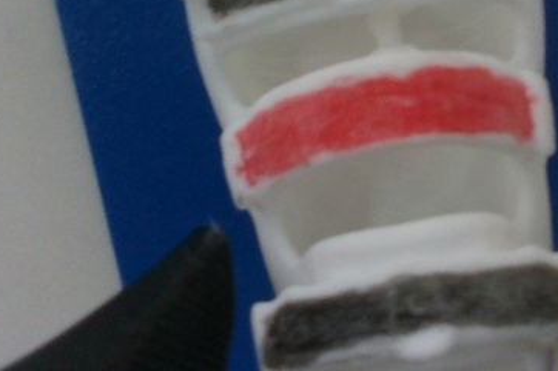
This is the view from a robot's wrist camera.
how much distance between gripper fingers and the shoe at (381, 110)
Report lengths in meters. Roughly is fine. That's about 0.05 meters.
